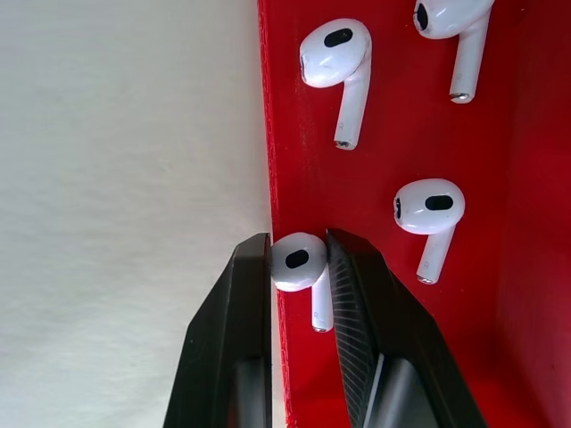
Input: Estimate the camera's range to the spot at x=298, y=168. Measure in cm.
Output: 9.9 cm
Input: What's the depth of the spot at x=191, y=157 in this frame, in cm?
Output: 10.6 cm
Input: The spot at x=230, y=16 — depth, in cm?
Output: 9.7 cm
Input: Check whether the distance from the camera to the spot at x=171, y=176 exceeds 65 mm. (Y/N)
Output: Y
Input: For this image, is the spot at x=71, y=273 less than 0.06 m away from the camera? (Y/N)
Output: N
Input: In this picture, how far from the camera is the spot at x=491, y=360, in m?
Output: 0.116 m
